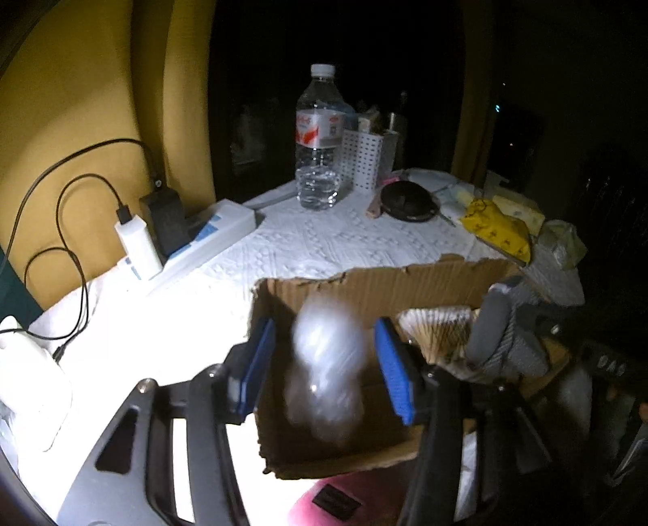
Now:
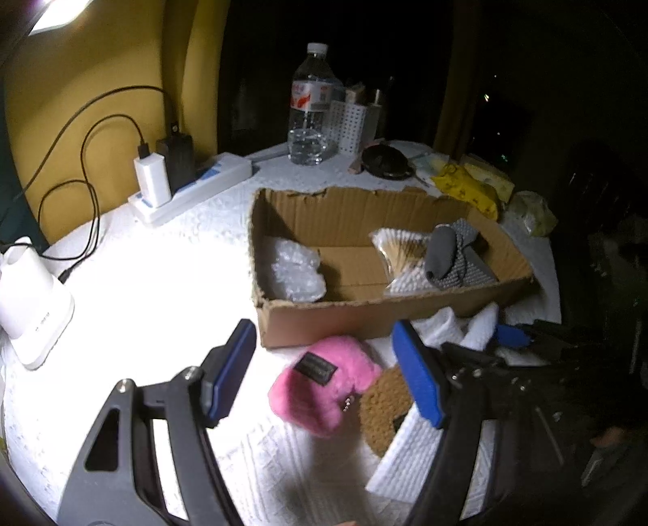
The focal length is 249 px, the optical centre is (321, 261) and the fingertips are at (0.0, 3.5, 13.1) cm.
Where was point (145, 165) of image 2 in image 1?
[126, 234]
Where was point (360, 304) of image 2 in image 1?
[393, 464]
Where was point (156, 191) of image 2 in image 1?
[144, 262]
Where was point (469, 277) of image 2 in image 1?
[515, 354]
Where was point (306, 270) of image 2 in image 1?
[326, 389]
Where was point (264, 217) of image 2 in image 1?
[269, 310]
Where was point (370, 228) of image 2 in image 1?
[399, 308]
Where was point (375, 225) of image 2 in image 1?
[404, 304]
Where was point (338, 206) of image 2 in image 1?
[361, 290]
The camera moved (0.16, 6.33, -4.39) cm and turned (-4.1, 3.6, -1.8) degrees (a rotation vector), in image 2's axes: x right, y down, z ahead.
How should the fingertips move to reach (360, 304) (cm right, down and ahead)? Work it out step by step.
In image 1: (393, 464)
Lens distortion: too large to triangulate
Depth: about 13.5 cm
Right of the camera = (x - centre x) * depth / focal length = (360 - 321) * 13.5 / 249 = 2.1 cm
Down from the camera = (y - centre y) * depth / focal length = (304 - 261) * 13.5 / 249 = 2.3 cm
From the fingertips = (right, down, depth) - fingertips = (2.1, 2.3, 13.5) - (0.0, 3.5, 13.1) = (2.1, -1.2, 0.4) cm
Between the fingers? maybe
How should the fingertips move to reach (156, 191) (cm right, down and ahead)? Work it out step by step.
In image 1: (144, 262)
Lens distortion: too large to triangulate
Depth: about 23.6 cm
Right of the camera: about -19.3 cm
Down from the camera: about -8.2 cm
From the fingertips = (right, down, depth) - fingertips = (-19.3, -8.2, 23.6) - (0.0, 3.5, 13.1) = (-19.3, -11.7, 10.5) cm
Between the fingers? no
